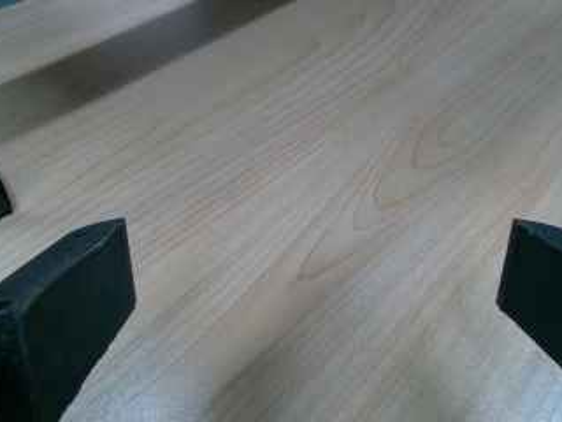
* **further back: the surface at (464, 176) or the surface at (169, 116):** surface at (169, 116)
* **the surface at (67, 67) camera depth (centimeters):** 22.8
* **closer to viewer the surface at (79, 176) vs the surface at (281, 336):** surface at (281, 336)
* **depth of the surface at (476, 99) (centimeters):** 18.0
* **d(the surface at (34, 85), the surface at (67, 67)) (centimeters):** 2.2
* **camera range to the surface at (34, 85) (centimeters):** 21.7
